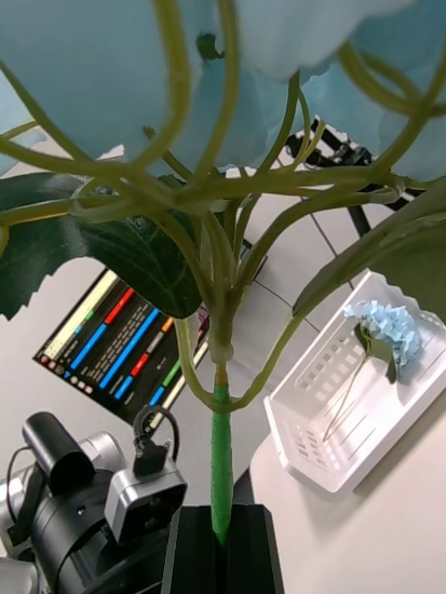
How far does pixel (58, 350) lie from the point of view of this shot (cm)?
Around 205.0cm.

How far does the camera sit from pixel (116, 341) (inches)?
Pixel (116, 341) sits about 81.4in away.

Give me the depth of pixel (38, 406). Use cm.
208.8cm, roughly.

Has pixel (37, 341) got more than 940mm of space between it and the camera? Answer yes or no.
yes

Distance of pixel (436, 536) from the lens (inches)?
Estimated at 20.2in.

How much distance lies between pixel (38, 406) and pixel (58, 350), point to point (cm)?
I'd say 31.6cm.

